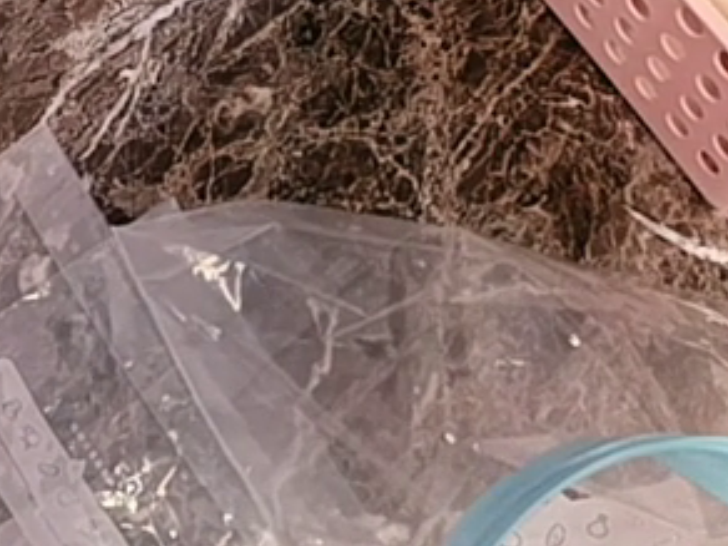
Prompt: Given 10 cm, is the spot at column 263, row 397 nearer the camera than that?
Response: Nope.

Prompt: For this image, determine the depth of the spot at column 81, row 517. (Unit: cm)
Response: It's 24.7 cm away.

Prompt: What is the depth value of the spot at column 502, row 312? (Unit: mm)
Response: 257 mm, roughly.

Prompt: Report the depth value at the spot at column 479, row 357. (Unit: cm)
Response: The depth is 25.5 cm.

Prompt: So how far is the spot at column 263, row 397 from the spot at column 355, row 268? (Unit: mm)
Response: The distance is about 48 mm.

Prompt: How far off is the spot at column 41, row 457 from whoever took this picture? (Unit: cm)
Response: The camera is 25.1 cm from the spot at column 41, row 457.

